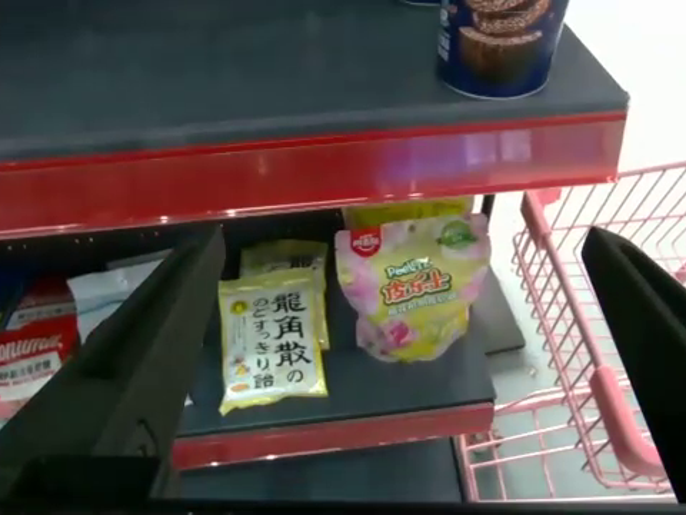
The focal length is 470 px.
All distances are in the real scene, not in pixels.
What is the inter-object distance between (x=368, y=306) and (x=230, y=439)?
0.233m

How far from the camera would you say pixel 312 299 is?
66.0 centimetres

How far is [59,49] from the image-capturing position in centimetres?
33.3

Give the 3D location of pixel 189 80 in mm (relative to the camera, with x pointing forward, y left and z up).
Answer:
(286, 92, 107)

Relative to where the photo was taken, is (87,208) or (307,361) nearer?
(87,208)

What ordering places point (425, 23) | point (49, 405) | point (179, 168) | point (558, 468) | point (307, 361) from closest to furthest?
1. point (49, 405)
2. point (179, 168)
3. point (425, 23)
4. point (307, 361)
5. point (558, 468)

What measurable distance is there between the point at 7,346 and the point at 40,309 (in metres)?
0.064

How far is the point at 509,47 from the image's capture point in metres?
0.233

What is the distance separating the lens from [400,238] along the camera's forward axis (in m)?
0.515

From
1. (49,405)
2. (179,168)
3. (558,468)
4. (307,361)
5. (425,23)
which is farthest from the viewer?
(558,468)

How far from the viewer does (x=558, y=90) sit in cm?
25.6

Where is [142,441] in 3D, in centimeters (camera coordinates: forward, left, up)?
(7.9, 3.3, -3.0)

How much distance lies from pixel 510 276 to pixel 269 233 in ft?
2.742

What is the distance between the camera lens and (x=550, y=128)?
0.251m

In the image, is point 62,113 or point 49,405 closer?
point 49,405

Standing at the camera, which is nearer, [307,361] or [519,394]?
[307,361]

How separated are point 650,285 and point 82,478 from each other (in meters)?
0.111

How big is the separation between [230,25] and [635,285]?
332 millimetres

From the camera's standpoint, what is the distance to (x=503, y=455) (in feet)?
3.218

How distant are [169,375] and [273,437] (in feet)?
1.723

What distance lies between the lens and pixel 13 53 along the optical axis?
332 mm

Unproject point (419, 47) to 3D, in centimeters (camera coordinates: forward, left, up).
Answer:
(29.3, -4.9, 13.3)

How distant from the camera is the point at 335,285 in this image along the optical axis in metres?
0.697
